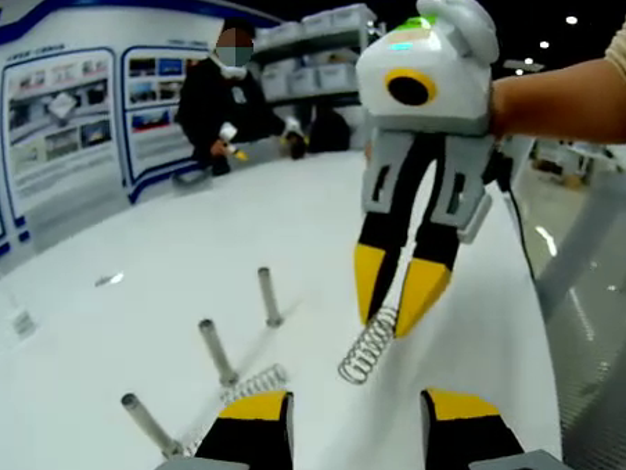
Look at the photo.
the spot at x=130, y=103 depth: 1809 mm
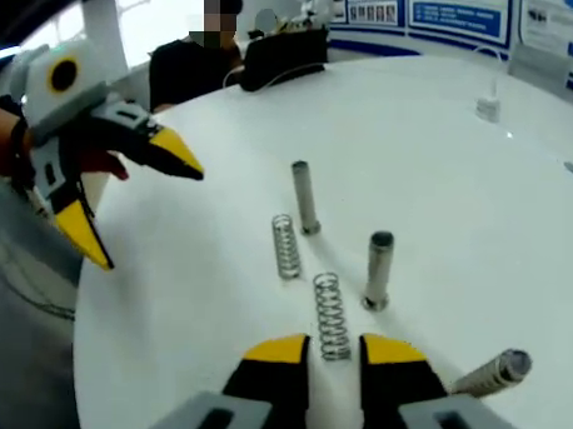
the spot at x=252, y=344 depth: 142 mm
